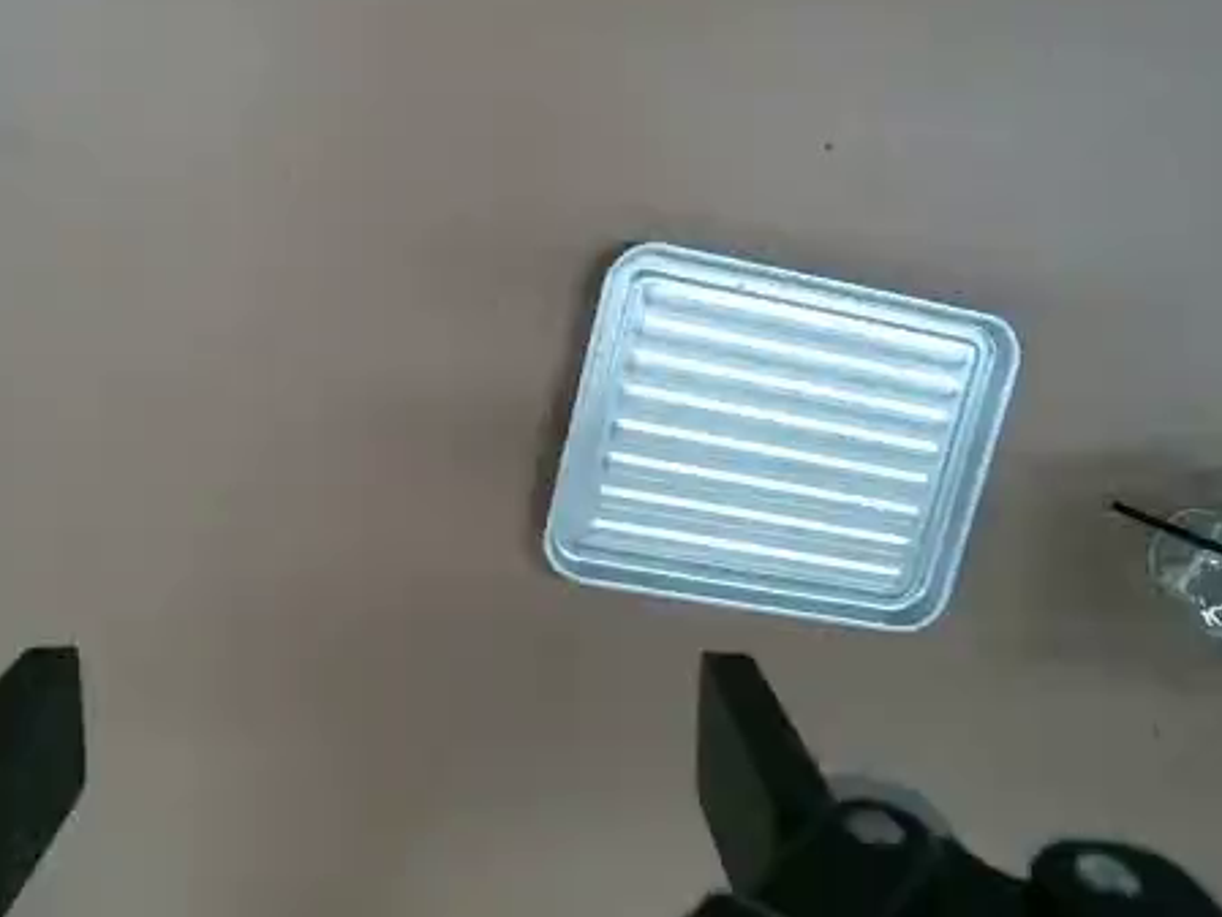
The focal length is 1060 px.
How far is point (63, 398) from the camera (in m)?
0.562
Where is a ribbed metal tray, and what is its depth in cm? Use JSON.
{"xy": [779, 447], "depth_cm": 61.6}
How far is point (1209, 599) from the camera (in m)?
0.637
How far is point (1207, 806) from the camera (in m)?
0.703
